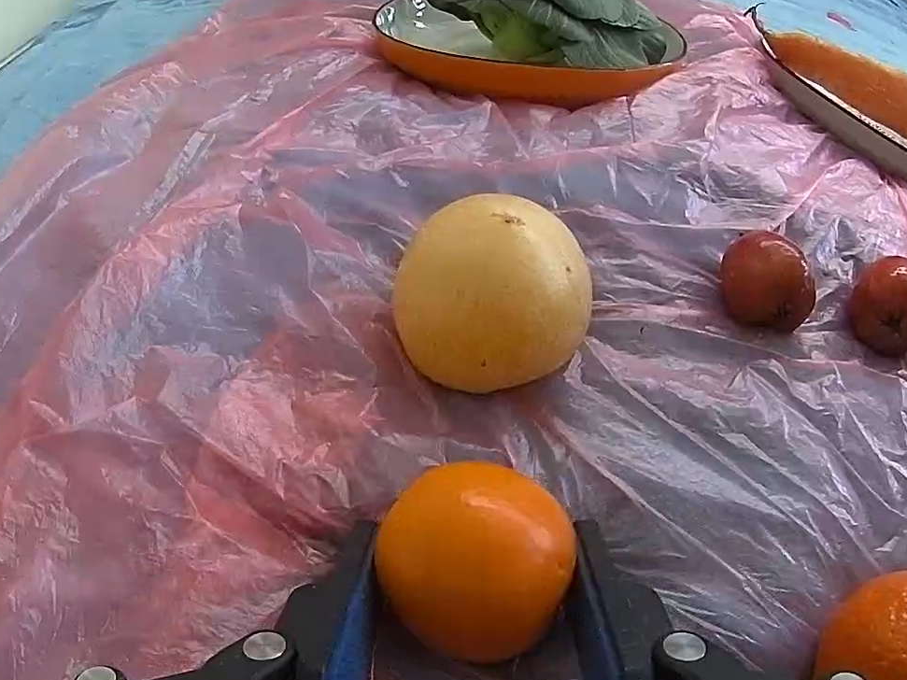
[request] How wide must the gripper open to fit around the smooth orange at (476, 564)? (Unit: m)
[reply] Approximately 0.036 meters.
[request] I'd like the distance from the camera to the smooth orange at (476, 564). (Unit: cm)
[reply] About 9.3 centimeters.
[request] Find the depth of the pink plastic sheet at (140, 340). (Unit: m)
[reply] Approximately 0.124 meters.
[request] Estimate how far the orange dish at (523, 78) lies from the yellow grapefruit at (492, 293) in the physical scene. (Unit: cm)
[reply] Roughly 14.6 centimeters in a straight line.
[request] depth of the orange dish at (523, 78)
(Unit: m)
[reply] Approximately 0.220 meters.
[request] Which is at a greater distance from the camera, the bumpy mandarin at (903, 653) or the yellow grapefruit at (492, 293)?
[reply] The yellow grapefruit is the farther one.
